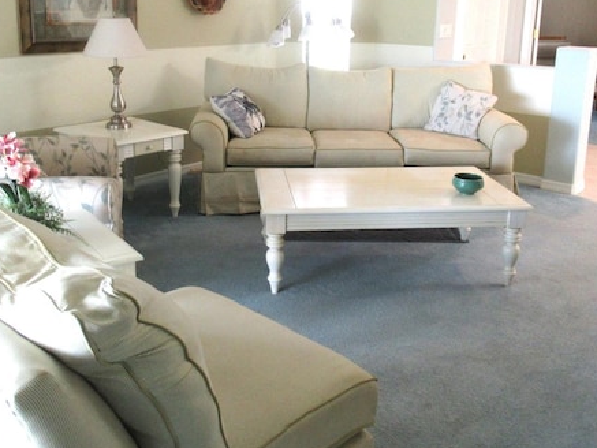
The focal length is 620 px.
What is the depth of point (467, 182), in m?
3.133
